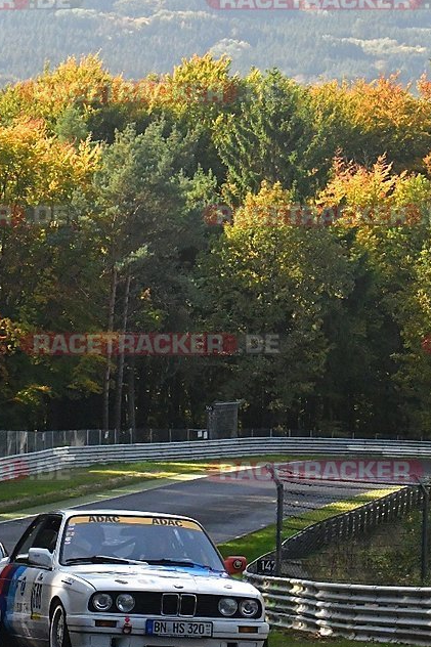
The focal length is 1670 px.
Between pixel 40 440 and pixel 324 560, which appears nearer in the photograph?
pixel 324 560

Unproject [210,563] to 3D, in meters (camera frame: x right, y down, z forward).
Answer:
(-0.05, 2.35, 16.50)

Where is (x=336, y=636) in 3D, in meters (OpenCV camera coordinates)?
(1.79, 4.65, 25.27)

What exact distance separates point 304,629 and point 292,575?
2582mm

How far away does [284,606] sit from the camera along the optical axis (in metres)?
27.3

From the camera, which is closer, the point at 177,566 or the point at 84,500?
the point at 177,566

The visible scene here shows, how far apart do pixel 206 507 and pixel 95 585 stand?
132 ft

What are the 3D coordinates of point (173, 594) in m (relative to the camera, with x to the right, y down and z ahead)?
(-0.38, 2.42, 15.10)

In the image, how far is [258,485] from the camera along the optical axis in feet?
213

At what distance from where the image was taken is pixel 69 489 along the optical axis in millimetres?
60991

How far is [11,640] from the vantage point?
17.0m

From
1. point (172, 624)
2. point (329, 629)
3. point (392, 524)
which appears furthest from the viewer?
point (392, 524)

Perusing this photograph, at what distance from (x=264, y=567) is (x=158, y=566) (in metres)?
14.6

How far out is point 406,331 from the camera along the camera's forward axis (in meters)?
54.5

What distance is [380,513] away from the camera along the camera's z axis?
1593 inches

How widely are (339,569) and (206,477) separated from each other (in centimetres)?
3635

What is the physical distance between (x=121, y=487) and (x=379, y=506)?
25.0m

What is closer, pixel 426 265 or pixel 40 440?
pixel 426 265

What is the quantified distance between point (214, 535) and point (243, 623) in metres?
32.4

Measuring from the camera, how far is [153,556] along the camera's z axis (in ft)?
53.9

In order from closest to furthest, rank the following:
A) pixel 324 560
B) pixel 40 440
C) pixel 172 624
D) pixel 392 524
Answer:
pixel 172 624 → pixel 324 560 → pixel 392 524 → pixel 40 440

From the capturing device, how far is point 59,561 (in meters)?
16.0

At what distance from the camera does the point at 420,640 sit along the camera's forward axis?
76.6ft
